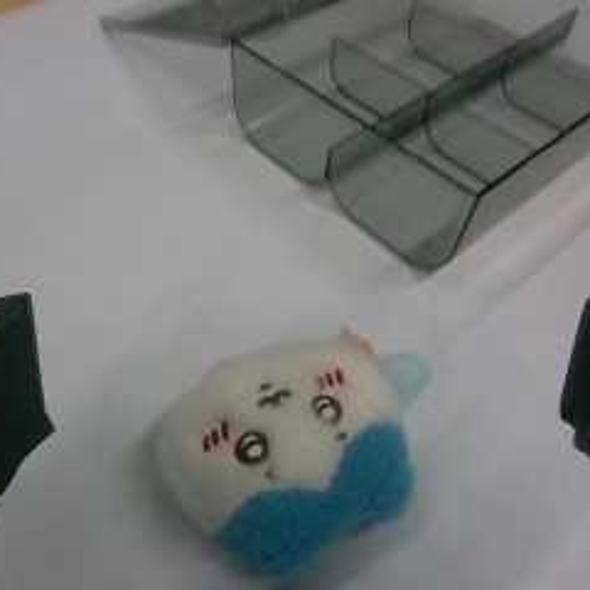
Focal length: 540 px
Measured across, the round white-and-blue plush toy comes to 2.0 in.
